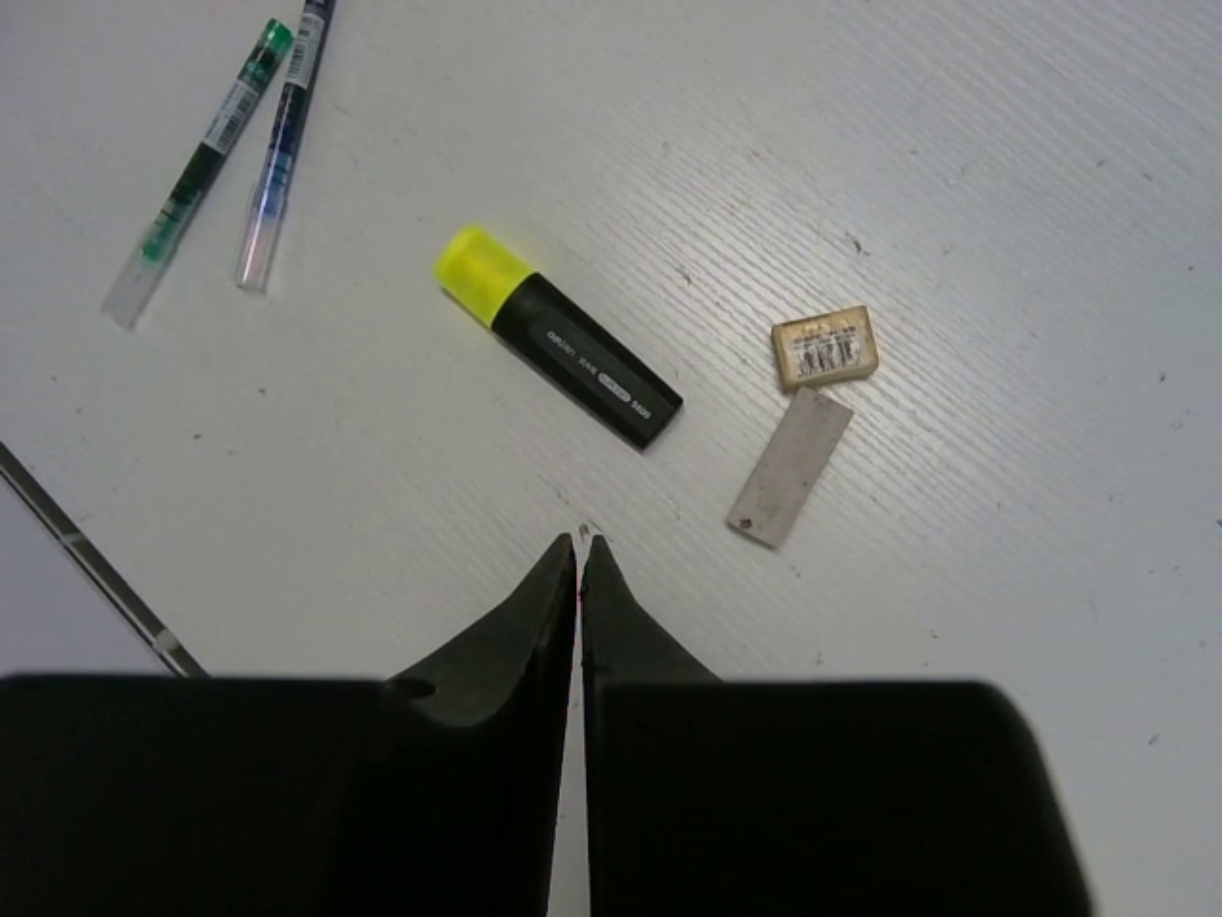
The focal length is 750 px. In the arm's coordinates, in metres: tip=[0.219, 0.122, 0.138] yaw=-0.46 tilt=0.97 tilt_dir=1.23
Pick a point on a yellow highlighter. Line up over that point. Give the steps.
Yellow highlighter: at (499, 287)
Going straight down, the gripper lands at: (655, 542)
Offset right in the picture ≈ -0.056 m
Offset up in the picture ≈ 0.092 m
Picture right, in the arm's axes = (cos(yaw), sin(yaw)) = (cos(-0.46), sin(-0.46)) = (0.896, -0.444)
Picture up, in the arm's axes = (-sin(yaw), cos(yaw)) = (0.444, 0.896)
Move = offset right × picture right + offset up × picture up = -0.056 × (0.896, -0.444) + 0.092 × (0.444, 0.896) = (-0.009, 0.107) m
Target = tip + move = (0.219, 0.122) + (-0.009, 0.107) = (0.210, 0.229) m
Length of the move = √((-0.009)² + 0.107²) = 0.107 m
Lined up to begin with (within 0.02 m)? 0.107 ≥ 0.02, so no
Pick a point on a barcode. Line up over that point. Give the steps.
Barcode: at (239, 104)
Going straight down, the gripper lands at: (655, 542)
Offset right in the picture ≈ -0.173 m
Offset up in the picture ≈ 0.179 m
Picture right, in the arm's axes = (cos(yaw), sin(yaw)) = (cos(-0.46), sin(-0.46)) = (0.896, -0.444)
Picture up, in the arm's axes = (-sin(yaw), cos(yaw)) = (0.444, 0.896)
Move = offset right × picture right + offset up × picture up = -0.173 × (0.896, -0.444) + 0.179 × (0.444, 0.896) = (-0.076, 0.237) m
Target = tip + move = (0.219, 0.122) + (-0.076, 0.237) = (0.143, 0.359) m
Length of the move = √((-0.076)² + 0.237²) = 0.249 m
Lined up to begin with (within 0.02 m)? 0.249 ≥ 0.02, so no
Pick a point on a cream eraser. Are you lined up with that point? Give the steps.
Cream eraser: at (825, 348)
Going straight down, the gripper lands at: (655, 542)
Offset right in the picture ≈ 0.060 m
Offset up in the picture ≈ 0.066 m
Picture right, in the arm's axes = (cos(yaw), sin(yaw)) = (cos(-0.46), sin(-0.46)) = (0.896, -0.444)
Picture up, in the arm's axes = (-sin(yaw), cos(yaw)) = (0.444, 0.896)
Move = offset right × picture right + offset up × picture up = 0.060 × (0.896, -0.444) + 0.066 × (0.444, 0.896) = (0.083, 0.032) m
Target = tip + move = (0.219, 0.122) + (0.083, 0.032) = (0.302, 0.154) m
Length of the move = √(0.083² + 0.032²) = 0.089 m
Lined up (within 0.02 m)? 0.089 ≥ 0.02, so no
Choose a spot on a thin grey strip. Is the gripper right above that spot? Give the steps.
Thin grey strip: at (62, 526)
Going straight down, the gripper lands at: (655, 542)
Offset right in the picture ≈ -0.258 m
Offset up in the picture ≈ 0.003 m
Picture right, in the arm's axes = (cos(yaw), sin(yaw)) = (cos(-0.46), sin(-0.46)) = (0.896, -0.444)
Picture up, in the arm's axes = (-sin(yaw), cos(yaw)) = (0.444, 0.896)
Move = offset right × picture right + offset up × picture up = -0.258 × (0.896, -0.444) + 0.003 × (0.444, 0.896) = (-0.230, 0.117) m
Target = tip + move = (0.219, 0.122) + (-0.230, 0.117) = (-0.011, 0.239) m
Length of the move = √((-0.230)² + 0.117²) = 0.258 m
Lined up (within 0.02 m)? 0.258 ≥ 0.02, so no
